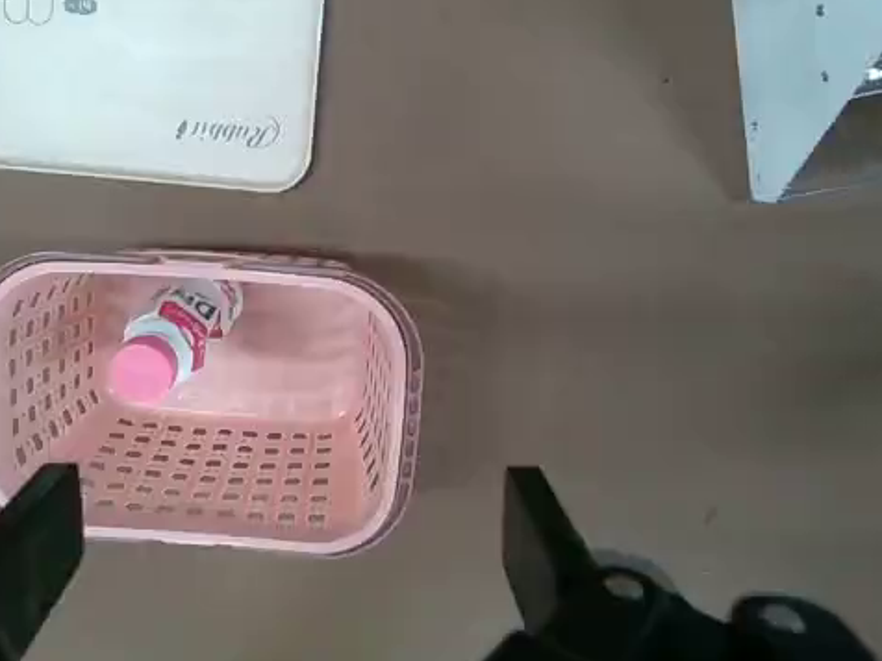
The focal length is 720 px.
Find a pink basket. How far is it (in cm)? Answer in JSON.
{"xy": [280, 450], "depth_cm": 61.5}
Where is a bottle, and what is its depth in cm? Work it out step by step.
Location: (193, 311)
Opposite edges: (145, 313), (202, 366)
Span in pixels = sqrt((202 - 145)**2 + (366 - 313)**2) = 78 px
Physical span ~ 5.1 cm
Depth = focal length * physical span / span in pixels = 720 * 5.1 / 78 = 47.1 cm
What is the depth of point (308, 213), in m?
0.62
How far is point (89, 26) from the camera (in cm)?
59.8
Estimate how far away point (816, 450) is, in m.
0.64
